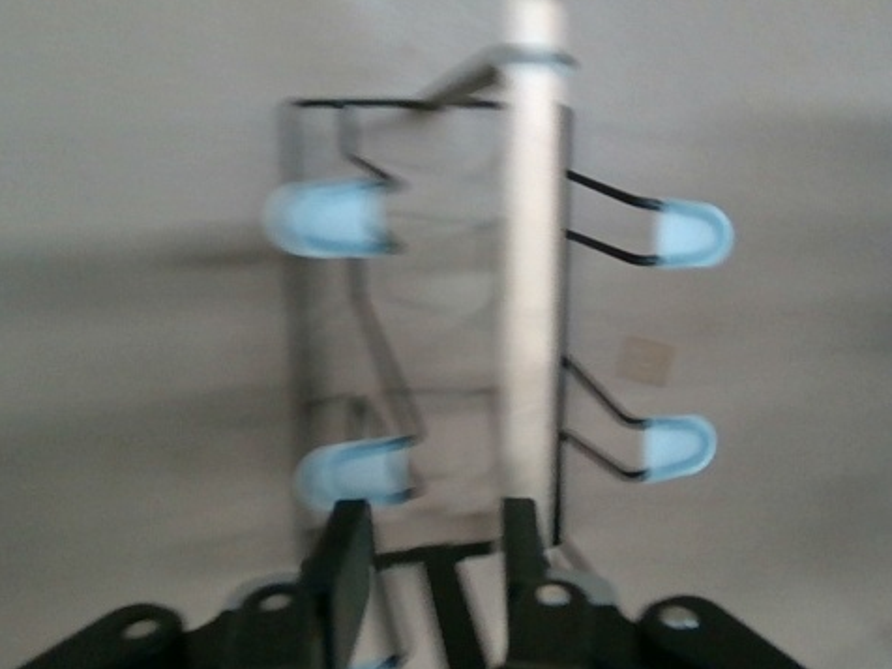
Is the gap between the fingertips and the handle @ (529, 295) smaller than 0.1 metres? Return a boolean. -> true
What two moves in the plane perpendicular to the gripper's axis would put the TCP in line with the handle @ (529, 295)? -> right: 0.023 metres; up: 0.050 metres
